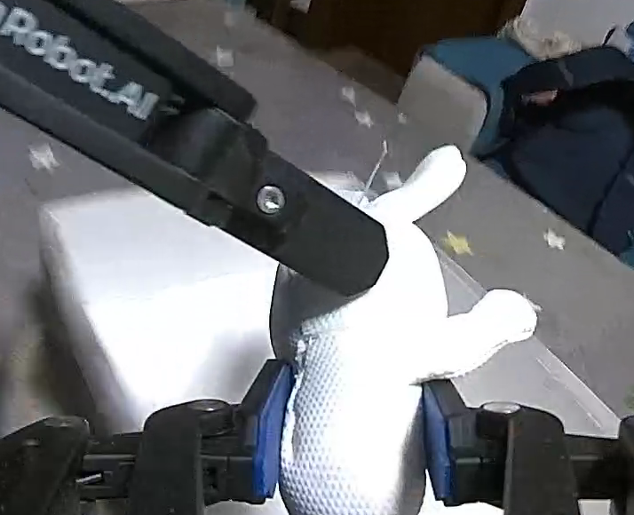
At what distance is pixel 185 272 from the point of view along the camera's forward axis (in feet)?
1.181

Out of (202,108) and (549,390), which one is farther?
(549,390)

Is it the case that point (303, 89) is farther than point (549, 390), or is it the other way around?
point (303, 89)

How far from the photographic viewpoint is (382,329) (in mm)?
132

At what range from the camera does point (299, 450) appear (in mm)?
127

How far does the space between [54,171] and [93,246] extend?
15.4cm

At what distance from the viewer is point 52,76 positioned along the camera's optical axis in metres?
0.075

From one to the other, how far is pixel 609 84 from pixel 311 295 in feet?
4.169

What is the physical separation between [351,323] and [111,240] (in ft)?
0.723

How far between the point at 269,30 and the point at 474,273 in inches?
17.47

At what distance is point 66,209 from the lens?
0.981ft

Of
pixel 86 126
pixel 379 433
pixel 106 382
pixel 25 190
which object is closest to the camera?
pixel 86 126

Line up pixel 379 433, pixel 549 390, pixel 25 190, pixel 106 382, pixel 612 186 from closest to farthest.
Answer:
pixel 379 433, pixel 106 382, pixel 549 390, pixel 25 190, pixel 612 186

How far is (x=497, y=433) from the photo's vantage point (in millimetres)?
101

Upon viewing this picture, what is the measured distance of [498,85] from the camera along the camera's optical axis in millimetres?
1272

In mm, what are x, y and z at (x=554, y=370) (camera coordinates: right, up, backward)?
(115, -56, -305)

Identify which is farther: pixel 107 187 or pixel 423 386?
pixel 107 187

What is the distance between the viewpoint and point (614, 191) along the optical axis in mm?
1199

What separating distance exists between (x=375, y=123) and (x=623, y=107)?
2.663 feet

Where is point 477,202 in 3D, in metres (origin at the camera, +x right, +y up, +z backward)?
(0.140, 0.047, -0.565)

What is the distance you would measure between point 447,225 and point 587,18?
1670mm

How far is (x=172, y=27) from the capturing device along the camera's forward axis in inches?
27.32

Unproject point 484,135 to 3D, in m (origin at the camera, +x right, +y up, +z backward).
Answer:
(0.340, 0.247, -1.300)
